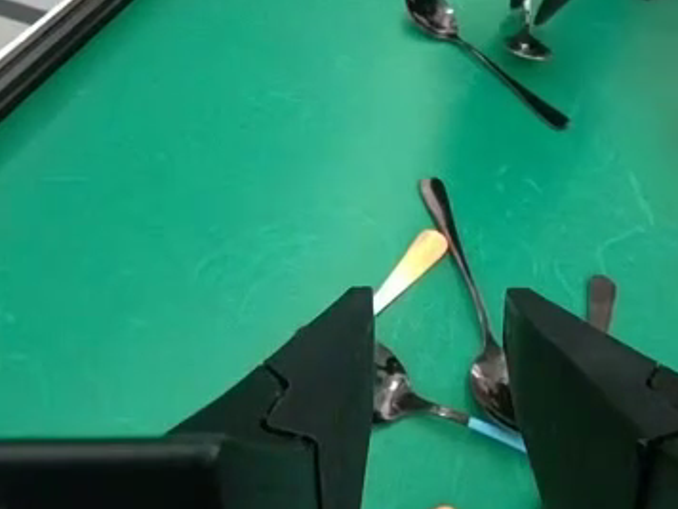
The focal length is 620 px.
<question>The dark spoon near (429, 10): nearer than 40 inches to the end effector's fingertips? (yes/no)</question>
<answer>Yes</answer>
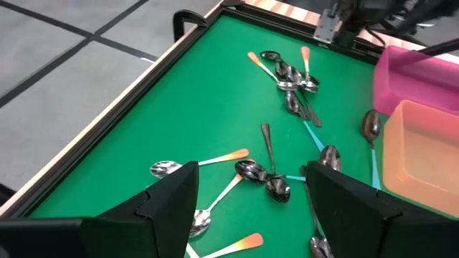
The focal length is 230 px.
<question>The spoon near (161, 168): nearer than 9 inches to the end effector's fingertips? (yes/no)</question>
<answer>No</answer>
